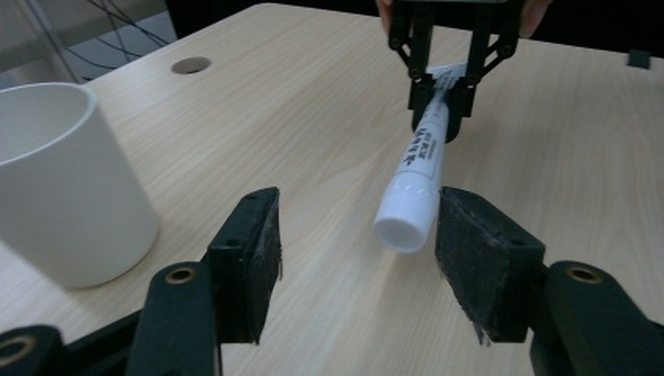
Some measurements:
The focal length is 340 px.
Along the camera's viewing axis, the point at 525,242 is 6.9 cm out.
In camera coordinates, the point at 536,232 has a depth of 22.0 cm.
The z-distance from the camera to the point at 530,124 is 30.5 cm.
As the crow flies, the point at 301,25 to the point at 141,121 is 28.2 cm.
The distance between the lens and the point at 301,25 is 50.3 cm.
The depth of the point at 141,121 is 33.5 cm.
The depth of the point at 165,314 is 5.6 cm.
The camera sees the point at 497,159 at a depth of 27.3 cm.
